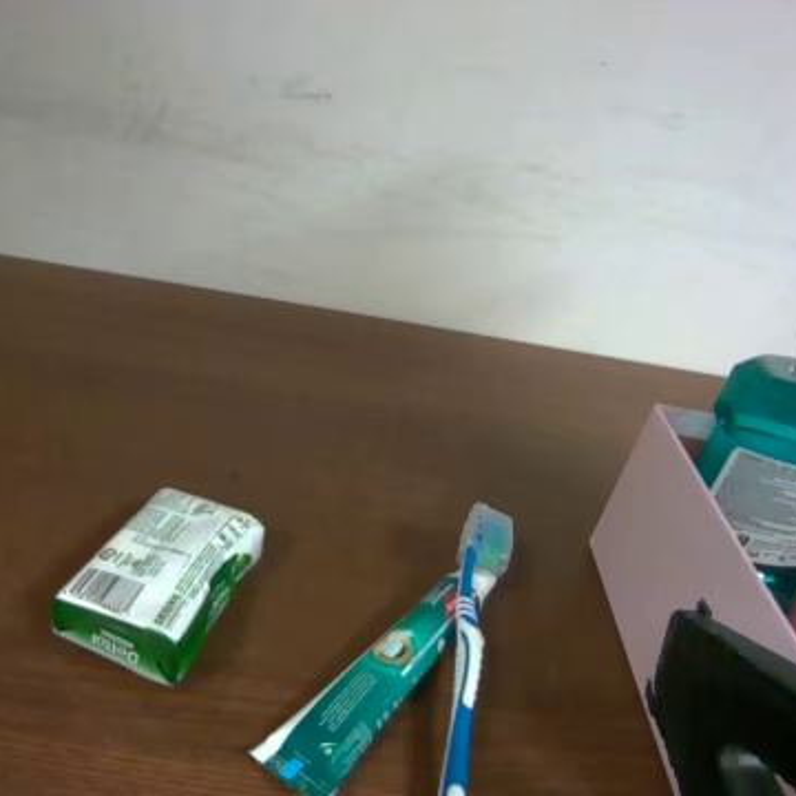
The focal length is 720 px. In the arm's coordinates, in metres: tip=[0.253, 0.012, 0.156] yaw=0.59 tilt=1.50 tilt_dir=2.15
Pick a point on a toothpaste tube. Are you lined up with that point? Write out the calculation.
Toothpaste tube: at (310, 750)
Where the gripper would land if lowered vertically: below the image
Gap right in the image: about 0.025 m
Gap up in the image: about 0.094 m
Image right, in the arm's axes = (cos(yaw), sin(yaw)) = (cos(0.59), sin(0.59)) = (0.831, 0.556)
Image up, in the arm's axes = (-sin(yaw), cos(yaw)) = (-0.556, 0.831)
Move = gap right * image right + gap up * image up = 0.025 * (0.831, 0.556) + 0.094 * (-0.556, 0.831) = (-0.031, 0.092) m
Target = tip + move = (0.253, 0.012) + (-0.031, 0.092) = (0.222, 0.104) m
Length of the move = sqrt((-0.031)^2 + 0.092^2) = 0.097 m
Lined up (within 0.02 m)? 0.097 >= 0.02, so no
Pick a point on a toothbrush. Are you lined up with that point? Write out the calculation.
Toothbrush: at (487, 538)
Where the gripper would land if lowered vertically: below the image
Gap right in the image: about 0.106 m
Gap up in the image: about 0.198 m
Image right, in the arm's axes = (cos(yaw), sin(yaw)) = (cos(0.59), sin(0.59)) = (0.831, 0.556)
Image up, in the arm's axes = (-sin(yaw), cos(yaw)) = (-0.556, 0.831)
Move = gap right * image right + gap up * image up = 0.106 * (0.831, 0.556) + 0.198 * (-0.556, 0.831) = (-0.022, 0.223) m
Target = tip + move = (0.253, 0.012) + (-0.022, 0.223) = (0.231, 0.235) m
Length of the move = sqrt((-0.022)^2 + 0.223^2) = 0.224 m
Lined up (within 0.02 m)? 0.224 >= 0.02, so no
